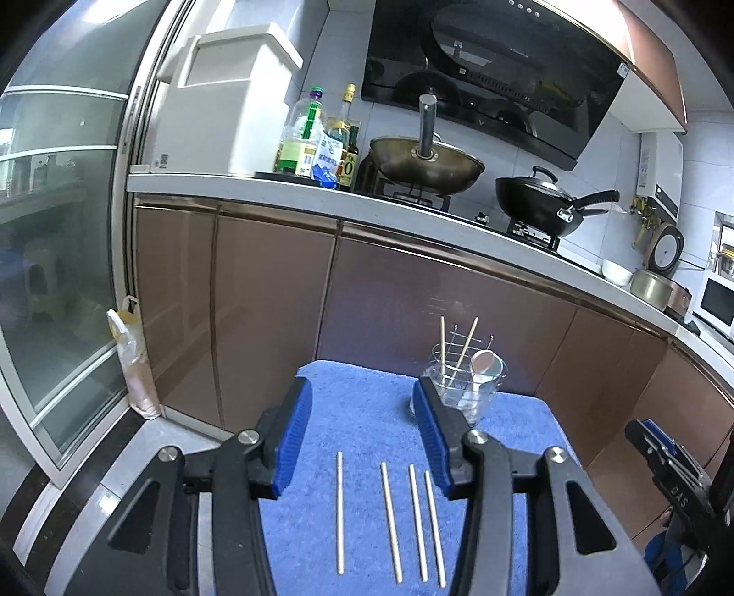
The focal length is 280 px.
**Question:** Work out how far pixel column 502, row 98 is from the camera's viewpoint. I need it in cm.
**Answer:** 67.9cm

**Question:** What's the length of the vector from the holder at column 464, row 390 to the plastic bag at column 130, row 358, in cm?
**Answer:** 89.3cm

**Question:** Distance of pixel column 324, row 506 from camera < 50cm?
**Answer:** yes

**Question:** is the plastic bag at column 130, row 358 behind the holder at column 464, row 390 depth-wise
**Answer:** yes

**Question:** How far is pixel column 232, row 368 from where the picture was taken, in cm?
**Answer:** 62.9cm

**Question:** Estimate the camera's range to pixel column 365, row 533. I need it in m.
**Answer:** 0.261m

